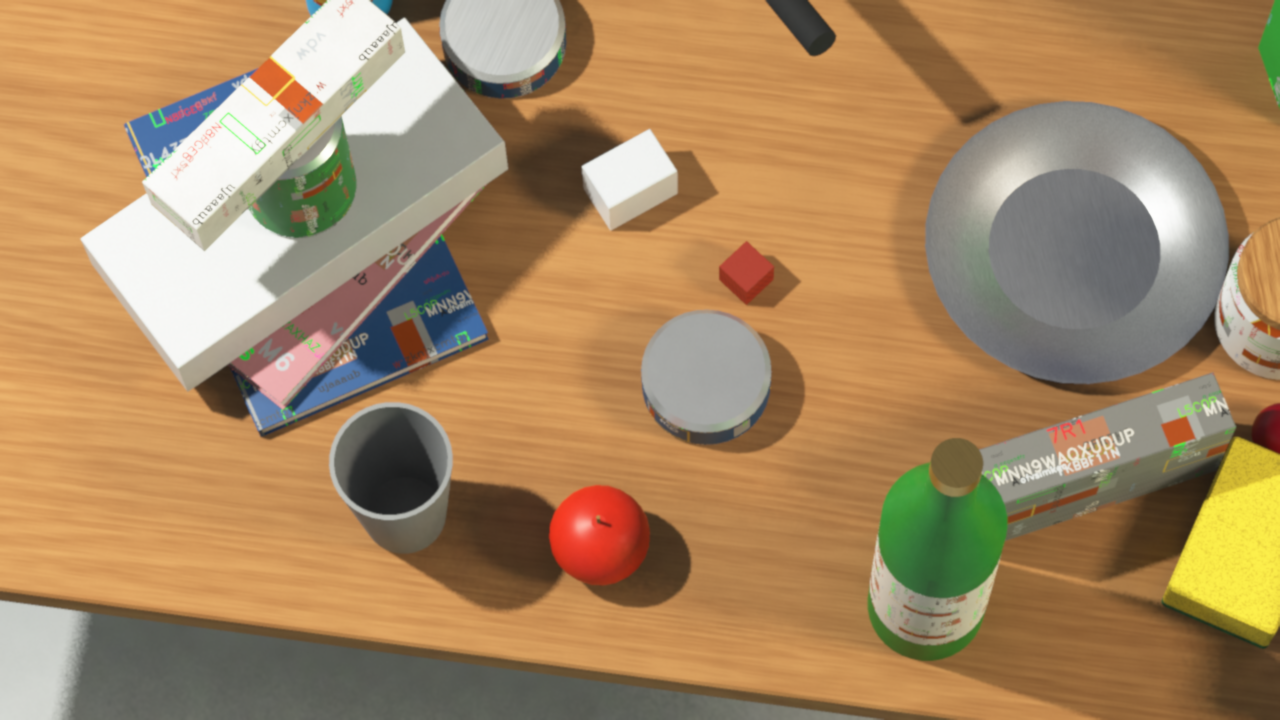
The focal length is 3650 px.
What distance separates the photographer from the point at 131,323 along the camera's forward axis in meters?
2.44

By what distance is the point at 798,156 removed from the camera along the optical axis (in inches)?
97.21

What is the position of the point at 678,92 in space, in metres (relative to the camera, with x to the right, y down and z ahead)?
(0.026, -0.182, 2.486)

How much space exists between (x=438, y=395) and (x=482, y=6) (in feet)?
0.89

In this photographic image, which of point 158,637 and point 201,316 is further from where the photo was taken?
point 158,637

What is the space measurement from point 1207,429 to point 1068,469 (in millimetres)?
92

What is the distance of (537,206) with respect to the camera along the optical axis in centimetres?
246.0

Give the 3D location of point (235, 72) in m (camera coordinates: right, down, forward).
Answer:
(-0.277, -0.197, 2.496)

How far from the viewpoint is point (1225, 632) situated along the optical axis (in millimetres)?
2352

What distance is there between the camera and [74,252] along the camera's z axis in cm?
245.4

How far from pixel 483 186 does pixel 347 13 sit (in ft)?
0.74

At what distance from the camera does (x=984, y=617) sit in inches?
92.94

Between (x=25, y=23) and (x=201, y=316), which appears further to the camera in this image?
(x=25, y=23)

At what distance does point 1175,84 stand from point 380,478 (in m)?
0.60

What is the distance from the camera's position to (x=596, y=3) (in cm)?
250.9

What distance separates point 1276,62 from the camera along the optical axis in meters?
2.45

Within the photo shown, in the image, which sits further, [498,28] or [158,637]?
[158,637]
